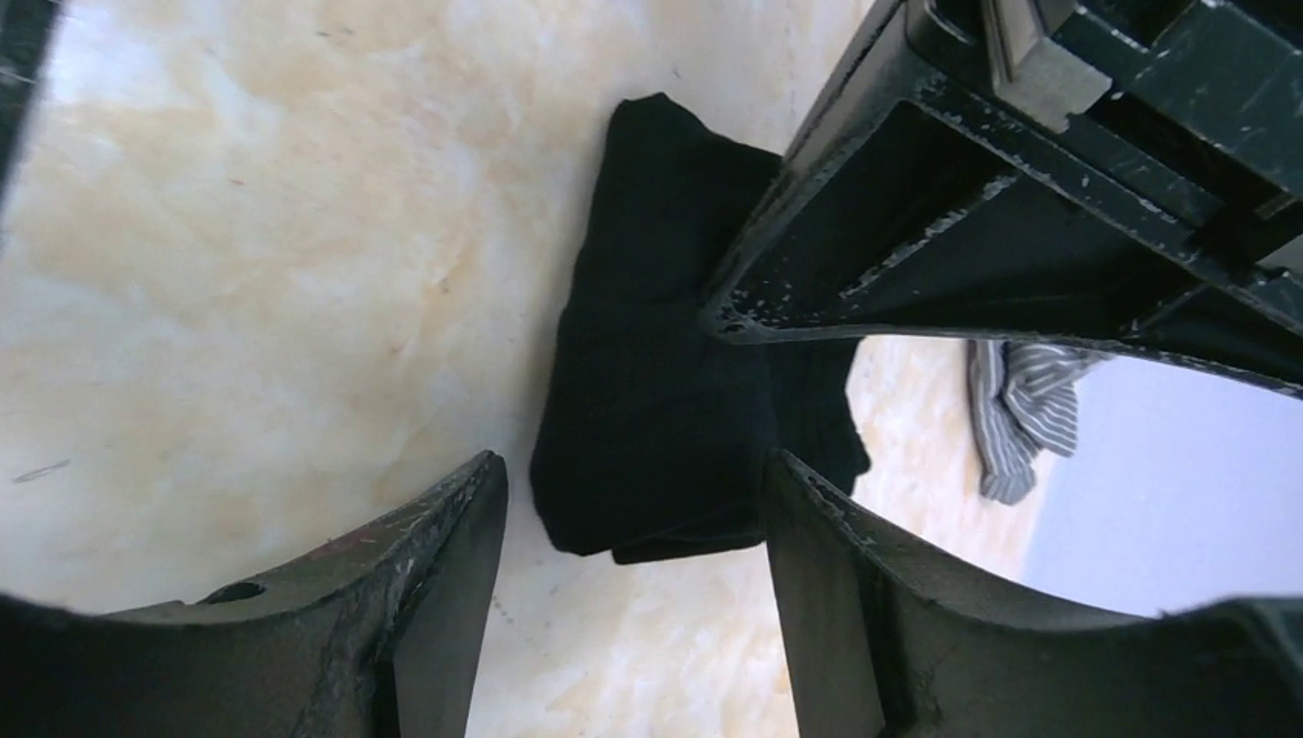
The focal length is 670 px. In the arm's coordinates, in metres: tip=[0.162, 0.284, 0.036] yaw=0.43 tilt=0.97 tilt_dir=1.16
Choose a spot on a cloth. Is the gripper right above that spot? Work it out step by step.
Cloth: at (672, 408)
Going straight down, the gripper lands at: (622, 460)
Gap right in the picture: about 0.013 m
Gap up in the picture: about 0.009 m
Picture right, in the arm's axes = (cos(yaw), sin(yaw)) = (cos(0.43), sin(0.43)) = (0.909, 0.417)
Picture up, in the arm's axes = (-sin(yaw), cos(yaw)) = (-0.417, 0.909)
Move = gap right * picture right + gap up * picture up = 0.013 * (0.909, 0.417) + 0.009 * (-0.417, 0.909) = (0.008, 0.014) m
Goal = tip + move = (0.162, 0.284) + (0.008, 0.014) = (0.170, 0.298) m
Distance to move = sqrt(0.008^2 + 0.014^2) = 0.016 m
Lined up (within 0.02 m)? 0.016 < 0.02, so yes
